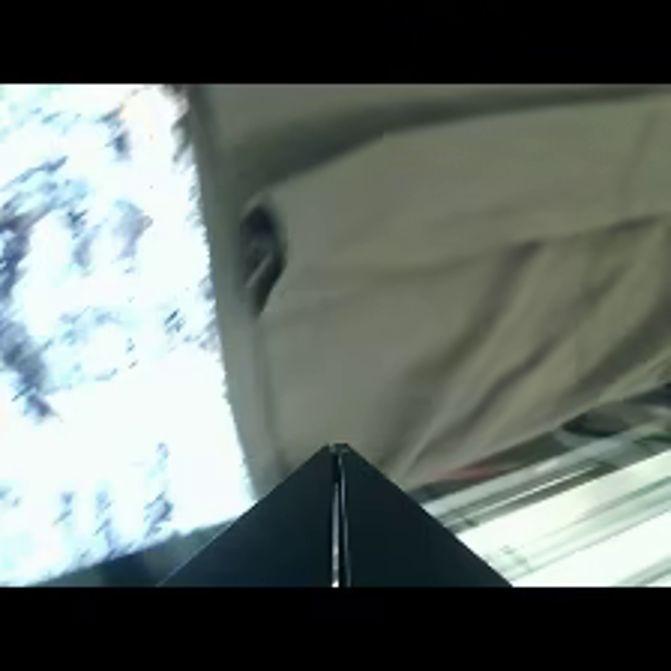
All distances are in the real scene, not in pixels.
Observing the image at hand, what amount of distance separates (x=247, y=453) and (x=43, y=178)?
17.4cm

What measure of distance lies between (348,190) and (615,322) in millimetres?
222

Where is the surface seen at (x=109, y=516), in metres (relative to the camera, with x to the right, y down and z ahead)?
(-0.106, 0.088, 0.375)

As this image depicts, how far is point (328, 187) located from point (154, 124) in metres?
0.091

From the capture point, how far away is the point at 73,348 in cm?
34.1

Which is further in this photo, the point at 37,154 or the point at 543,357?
the point at 543,357

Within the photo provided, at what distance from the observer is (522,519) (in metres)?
0.506

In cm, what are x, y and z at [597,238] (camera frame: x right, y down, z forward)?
(17.7, -6.8, 44.7)

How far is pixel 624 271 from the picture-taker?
0.466 metres

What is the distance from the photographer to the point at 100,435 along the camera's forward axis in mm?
360

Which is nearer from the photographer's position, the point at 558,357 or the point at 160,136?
the point at 160,136

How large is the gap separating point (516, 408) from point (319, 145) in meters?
0.214

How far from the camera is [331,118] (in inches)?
14.12

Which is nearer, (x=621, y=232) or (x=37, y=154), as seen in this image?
(x=37, y=154)

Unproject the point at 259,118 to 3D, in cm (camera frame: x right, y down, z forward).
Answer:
(-2.6, -11.0, 34.5)

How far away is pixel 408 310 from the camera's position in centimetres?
40.8

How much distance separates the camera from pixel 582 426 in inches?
20.09

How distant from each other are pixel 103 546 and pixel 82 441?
2.42 inches

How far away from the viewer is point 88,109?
0.315 meters

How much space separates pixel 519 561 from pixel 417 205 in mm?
277

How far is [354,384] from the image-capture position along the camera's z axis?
16.07 inches
